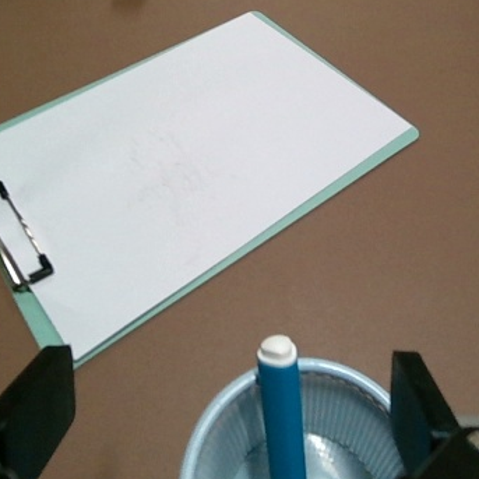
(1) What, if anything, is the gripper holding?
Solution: The gripper is not holding anything.
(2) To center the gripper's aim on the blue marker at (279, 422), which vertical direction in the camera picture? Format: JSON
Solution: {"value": "down"}
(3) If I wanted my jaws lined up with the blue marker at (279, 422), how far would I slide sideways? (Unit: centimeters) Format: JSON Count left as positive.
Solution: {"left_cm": -1.4}
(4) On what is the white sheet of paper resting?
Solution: On a green clipboard.
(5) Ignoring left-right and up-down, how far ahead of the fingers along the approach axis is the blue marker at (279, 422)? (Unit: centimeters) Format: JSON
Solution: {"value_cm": 3.0}
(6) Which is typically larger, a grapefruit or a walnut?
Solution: A grapefruit is typically larger than a walnut.
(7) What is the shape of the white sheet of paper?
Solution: The white sheet of paper is rectangular.
